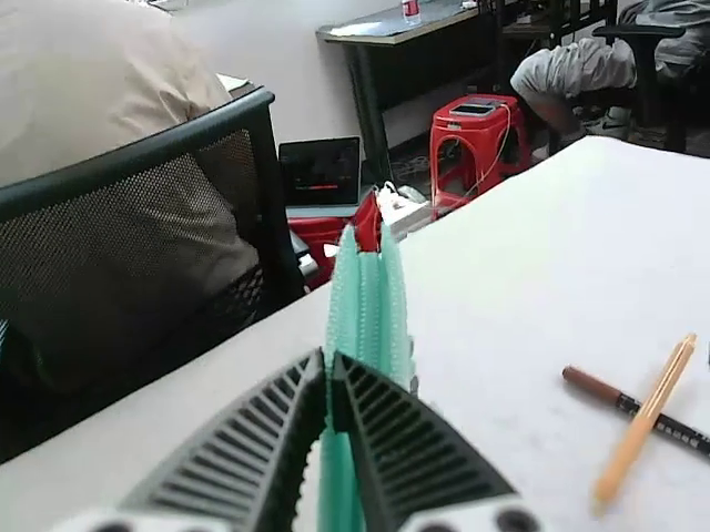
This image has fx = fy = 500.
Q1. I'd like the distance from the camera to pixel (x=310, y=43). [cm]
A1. ~222.2 centimeters

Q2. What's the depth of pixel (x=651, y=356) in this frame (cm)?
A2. ~38.6 centimeters

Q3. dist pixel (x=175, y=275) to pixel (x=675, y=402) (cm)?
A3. ~59.3 centimeters

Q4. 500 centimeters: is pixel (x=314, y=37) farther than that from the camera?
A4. no

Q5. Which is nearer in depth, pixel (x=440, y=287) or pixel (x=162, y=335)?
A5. pixel (x=440, y=287)

